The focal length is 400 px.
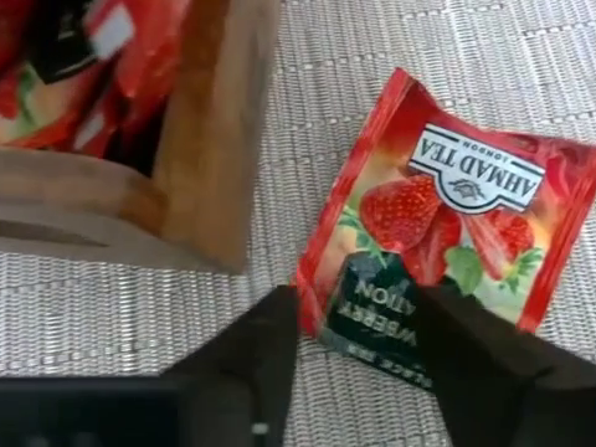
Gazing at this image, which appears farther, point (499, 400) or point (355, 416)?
point (355, 416)

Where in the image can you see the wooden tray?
(205,148)

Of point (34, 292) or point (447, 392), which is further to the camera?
point (34, 292)

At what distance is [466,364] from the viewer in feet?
0.248

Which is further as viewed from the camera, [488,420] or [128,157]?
[128,157]

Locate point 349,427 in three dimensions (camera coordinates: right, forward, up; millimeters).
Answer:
(17, 129, -66)

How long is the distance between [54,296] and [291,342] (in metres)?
0.104

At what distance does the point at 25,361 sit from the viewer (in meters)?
0.143

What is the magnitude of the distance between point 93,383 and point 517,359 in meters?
0.060

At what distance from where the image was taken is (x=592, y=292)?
131mm

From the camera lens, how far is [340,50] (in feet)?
0.513

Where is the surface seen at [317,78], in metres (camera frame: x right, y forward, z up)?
(0.008, 0.155, 0.056)

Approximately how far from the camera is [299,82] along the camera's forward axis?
0.509 feet

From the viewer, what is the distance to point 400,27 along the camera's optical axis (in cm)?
15.6

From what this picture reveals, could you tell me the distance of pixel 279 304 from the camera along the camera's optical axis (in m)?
0.089

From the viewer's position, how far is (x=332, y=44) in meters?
0.157

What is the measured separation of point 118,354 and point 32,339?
0.031 meters

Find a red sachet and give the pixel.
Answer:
(453, 224)

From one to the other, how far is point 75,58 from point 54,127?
1.7cm
